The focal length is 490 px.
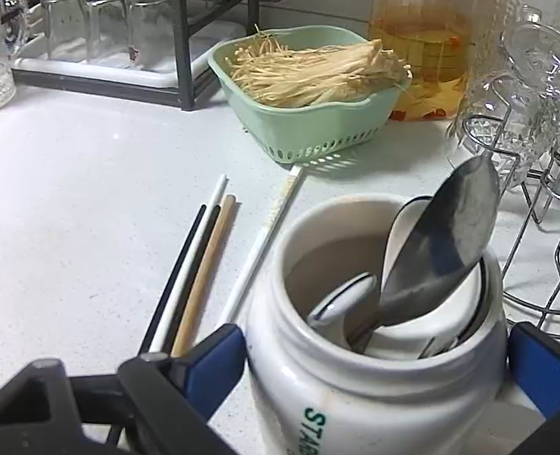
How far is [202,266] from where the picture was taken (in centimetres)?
30.3

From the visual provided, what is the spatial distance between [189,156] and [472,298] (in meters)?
0.317

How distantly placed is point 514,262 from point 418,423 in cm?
22.9

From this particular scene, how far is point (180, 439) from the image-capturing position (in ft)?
0.225

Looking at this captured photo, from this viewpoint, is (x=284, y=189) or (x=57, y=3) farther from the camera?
(x=57, y=3)

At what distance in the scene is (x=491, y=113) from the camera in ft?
0.967

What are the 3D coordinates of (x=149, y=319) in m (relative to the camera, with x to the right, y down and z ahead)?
(-0.077, 0.053, 0.280)

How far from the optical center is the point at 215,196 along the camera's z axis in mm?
354

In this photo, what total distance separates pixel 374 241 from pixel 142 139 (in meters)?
0.321

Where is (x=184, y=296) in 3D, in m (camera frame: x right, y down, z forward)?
(-0.057, 0.041, 0.290)

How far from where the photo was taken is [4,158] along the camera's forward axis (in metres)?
0.405

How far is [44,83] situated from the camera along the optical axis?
0.500 meters

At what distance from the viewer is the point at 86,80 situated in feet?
1.563

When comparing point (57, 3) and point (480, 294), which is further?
point (57, 3)

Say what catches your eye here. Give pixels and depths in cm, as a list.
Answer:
- white jar [377, 390]: 10.4 cm

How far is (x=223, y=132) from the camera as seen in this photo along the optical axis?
1.374 feet

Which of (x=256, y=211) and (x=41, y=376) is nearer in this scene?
(x=41, y=376)

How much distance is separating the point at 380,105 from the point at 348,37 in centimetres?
11.0
